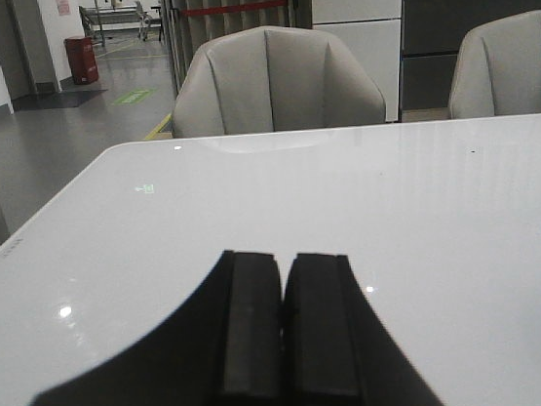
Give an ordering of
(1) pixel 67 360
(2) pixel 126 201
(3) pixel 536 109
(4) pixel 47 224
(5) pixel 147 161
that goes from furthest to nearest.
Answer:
(3) pixel 536 109, (5) pixel 147 161, (2) pixel 126 201, (4) pixel 47 224, (1) pixel 67 360

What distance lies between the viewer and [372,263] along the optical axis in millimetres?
464

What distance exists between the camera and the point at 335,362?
0.077m

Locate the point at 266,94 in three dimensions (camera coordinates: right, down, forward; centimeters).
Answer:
(-0.9, -26.2, 114.2)

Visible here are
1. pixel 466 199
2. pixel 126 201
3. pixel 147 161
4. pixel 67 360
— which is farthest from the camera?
pixel 147 161

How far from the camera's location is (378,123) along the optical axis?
1.046 meters

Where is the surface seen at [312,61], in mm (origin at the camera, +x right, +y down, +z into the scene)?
(98, -330, 1104)

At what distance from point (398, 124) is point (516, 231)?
1.388ft

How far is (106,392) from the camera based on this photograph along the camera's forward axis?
0.067 meters

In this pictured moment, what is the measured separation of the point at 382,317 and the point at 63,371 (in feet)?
0.818

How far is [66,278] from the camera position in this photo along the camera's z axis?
49.6 cm

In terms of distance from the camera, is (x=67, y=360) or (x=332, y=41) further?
(x=332, y=41)

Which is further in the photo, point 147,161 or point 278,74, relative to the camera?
point 278,74

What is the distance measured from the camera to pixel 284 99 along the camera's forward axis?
3.733 ft

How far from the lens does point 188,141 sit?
2.948 feet

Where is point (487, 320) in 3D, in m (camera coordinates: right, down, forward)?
(0.171, 0.092, 0.378)

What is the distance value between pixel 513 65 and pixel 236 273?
108.6 cm

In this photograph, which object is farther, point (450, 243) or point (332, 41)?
point (332, 41)

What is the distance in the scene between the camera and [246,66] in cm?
111.7

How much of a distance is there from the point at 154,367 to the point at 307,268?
4.3cm

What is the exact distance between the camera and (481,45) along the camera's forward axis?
3.256ft

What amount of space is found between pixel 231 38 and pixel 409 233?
78.3 centimetres

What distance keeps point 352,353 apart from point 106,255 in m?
0.490
